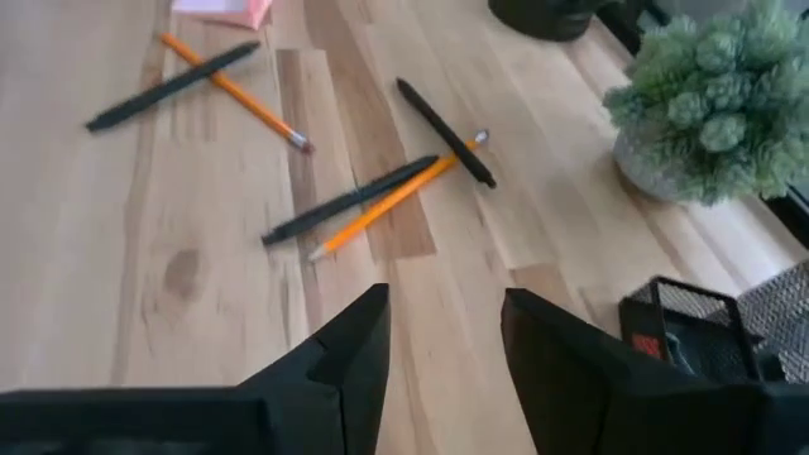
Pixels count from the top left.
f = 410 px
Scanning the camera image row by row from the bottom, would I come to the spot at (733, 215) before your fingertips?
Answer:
no
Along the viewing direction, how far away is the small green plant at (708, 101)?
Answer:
244 millimetres
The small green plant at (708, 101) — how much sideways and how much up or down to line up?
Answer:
167 millimetres to the right, then 40 millimetres up
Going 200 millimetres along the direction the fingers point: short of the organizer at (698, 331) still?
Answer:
no
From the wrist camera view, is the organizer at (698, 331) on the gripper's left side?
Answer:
no
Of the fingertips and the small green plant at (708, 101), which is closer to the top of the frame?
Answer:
the small green plant at (708, 101)
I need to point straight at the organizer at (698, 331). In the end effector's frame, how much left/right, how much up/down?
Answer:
172 millimetres to the right, then 99 millimetres down
